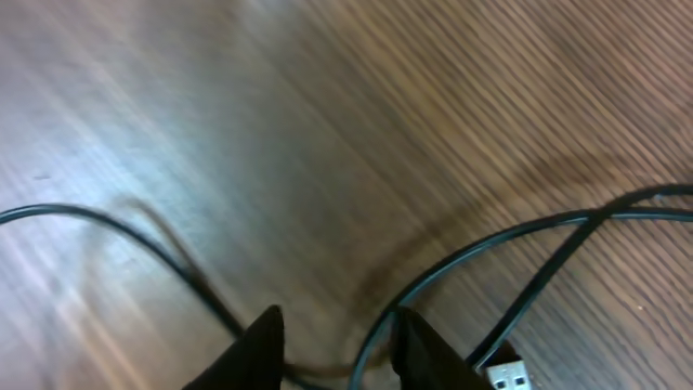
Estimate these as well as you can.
camera-to-spot at [83, 360] distance (millimeters) = 134
distance from the spot at [83, 360] to the spot at [276, 322] (millimeters) = 105
camera depth of the spot at [610, 362] (millimeters) = 111
the spot at [300, 233] depth value (millimeters) = 122
camera-to-spot at [27, 294] distance (millimeters) = 136
